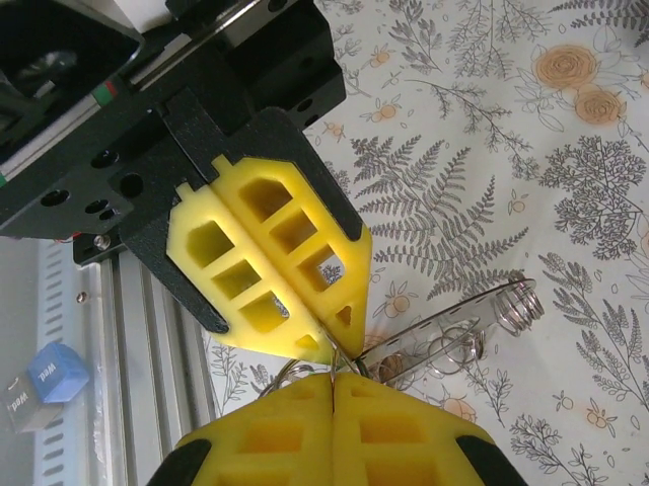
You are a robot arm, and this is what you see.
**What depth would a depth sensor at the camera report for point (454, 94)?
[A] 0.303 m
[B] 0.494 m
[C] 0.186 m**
[A] 0.303 m

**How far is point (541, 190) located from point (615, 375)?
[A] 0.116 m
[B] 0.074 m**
[A] 0.116 m

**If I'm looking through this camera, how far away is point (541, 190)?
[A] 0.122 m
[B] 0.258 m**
[B] 0.258 m

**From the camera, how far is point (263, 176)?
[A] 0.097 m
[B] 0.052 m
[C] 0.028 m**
[A] 0.097 m

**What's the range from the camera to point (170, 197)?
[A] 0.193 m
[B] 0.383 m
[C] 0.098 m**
[C] 0.098 m

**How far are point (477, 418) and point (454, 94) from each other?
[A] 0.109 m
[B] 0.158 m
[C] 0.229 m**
[C] 0.229 m

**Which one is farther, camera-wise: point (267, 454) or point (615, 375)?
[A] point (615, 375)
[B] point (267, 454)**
[A] point (615, 375)

